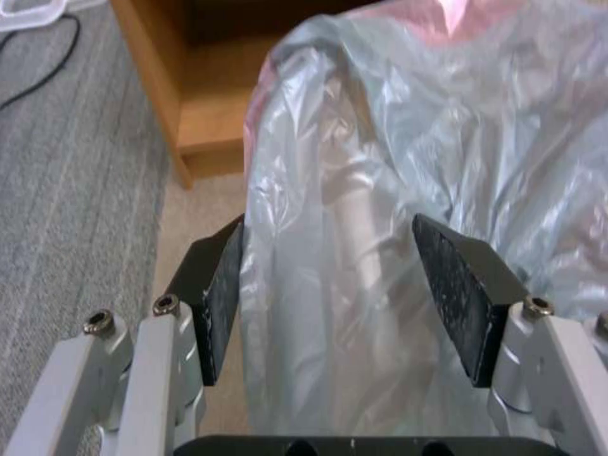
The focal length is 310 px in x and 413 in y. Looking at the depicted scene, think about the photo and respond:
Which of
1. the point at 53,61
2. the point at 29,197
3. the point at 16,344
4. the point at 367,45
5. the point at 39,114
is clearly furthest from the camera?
the point at 53,61

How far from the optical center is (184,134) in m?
0.446

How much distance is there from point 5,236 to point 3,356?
154mm

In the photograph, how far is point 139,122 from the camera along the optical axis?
1.843 feet

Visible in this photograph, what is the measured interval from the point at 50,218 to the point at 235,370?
1.176ft

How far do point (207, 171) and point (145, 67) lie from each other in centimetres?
14.9

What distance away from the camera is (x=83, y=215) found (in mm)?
475

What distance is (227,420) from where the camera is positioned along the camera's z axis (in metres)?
0.342

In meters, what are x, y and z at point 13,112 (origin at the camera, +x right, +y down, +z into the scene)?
(-0.553, -0.163, 0.580)

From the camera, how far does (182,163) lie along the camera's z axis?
17.93 inches

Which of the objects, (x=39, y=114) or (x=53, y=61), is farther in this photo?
(x=53, y=61)

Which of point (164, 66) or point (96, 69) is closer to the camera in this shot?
point (164, 66)

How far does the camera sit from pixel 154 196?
487 millimetres

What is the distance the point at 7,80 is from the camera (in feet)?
2.033

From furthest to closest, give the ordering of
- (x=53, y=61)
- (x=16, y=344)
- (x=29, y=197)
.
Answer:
1. (x=53, y=61)
2. (x=29, y=197)
3. (x=16, y=344)

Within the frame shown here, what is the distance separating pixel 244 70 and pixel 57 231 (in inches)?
13.49

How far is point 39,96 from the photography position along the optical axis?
0.599 m

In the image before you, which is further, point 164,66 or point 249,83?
point 249,83

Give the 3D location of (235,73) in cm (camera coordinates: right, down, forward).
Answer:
(-11.3, -18.9, 50.4)

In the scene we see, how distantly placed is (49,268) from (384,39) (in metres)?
0.509

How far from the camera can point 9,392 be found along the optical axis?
36.2cm

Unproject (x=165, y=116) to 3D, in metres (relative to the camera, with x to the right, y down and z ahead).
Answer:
(-0.183, -0.109, 0.405)

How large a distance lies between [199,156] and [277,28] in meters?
0.238
